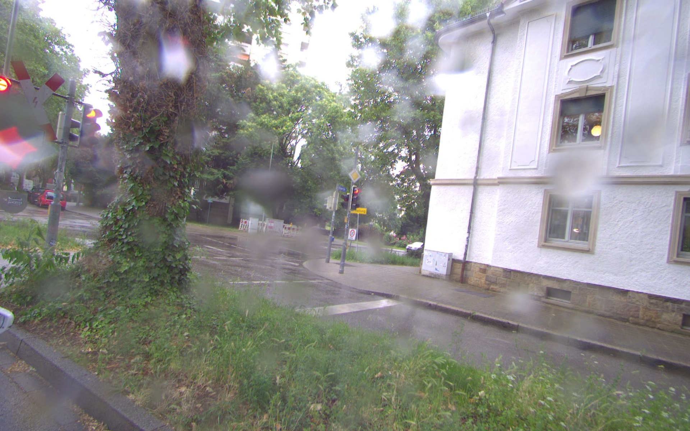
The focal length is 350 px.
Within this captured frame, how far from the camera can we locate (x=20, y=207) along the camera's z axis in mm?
9832

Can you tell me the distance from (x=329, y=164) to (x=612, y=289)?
93.8 feet

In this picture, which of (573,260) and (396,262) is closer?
(573,260)

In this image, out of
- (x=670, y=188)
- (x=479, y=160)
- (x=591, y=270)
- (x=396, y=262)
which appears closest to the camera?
(x=670, y=188)

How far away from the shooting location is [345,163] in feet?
119

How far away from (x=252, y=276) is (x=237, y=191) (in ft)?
103

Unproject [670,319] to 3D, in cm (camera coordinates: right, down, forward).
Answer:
(820, 229, 897)

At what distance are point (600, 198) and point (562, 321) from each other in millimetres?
4080

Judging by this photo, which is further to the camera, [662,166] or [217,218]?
[217,218]

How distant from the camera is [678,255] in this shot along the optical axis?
9140 millimetres

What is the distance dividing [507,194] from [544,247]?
213 cm

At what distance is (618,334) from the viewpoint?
793 cm

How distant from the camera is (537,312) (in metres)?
9.36

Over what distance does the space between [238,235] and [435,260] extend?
19779 millimetres

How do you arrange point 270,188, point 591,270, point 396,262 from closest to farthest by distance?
point 591,270
point 396,262
point 270,188

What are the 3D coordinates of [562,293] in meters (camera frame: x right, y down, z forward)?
(6.69, 2.03, 10.95)

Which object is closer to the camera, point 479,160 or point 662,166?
point 662,166

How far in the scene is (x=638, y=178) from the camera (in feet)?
31.9

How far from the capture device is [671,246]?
9.13 metres

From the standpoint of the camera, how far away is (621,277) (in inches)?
388

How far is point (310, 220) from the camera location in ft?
160

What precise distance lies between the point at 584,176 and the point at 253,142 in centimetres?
3055

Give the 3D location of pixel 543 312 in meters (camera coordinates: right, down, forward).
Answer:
(5.27, 2.25, 9.51)
